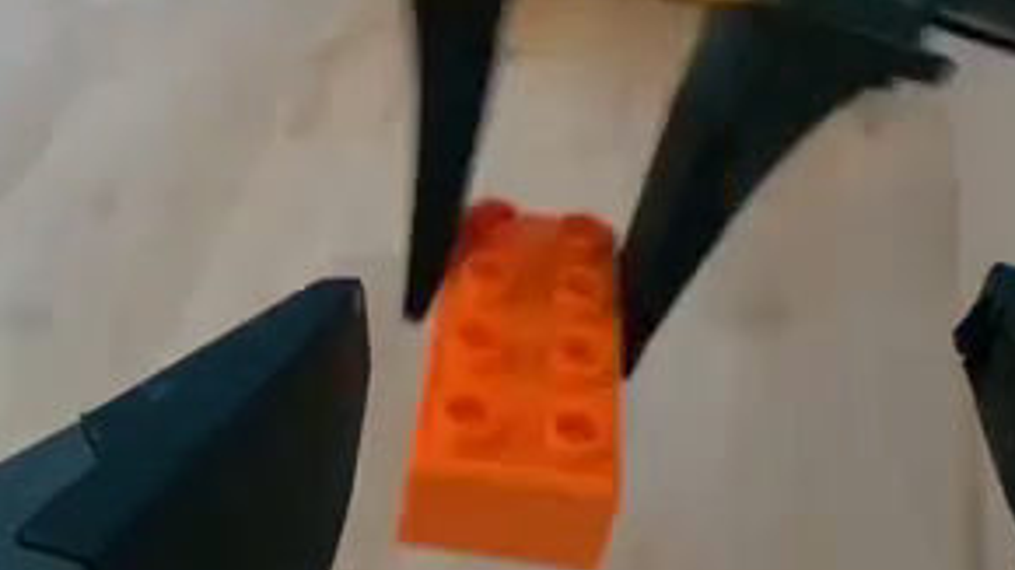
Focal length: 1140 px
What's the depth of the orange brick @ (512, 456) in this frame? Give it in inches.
6.8
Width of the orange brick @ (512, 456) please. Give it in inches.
1.2
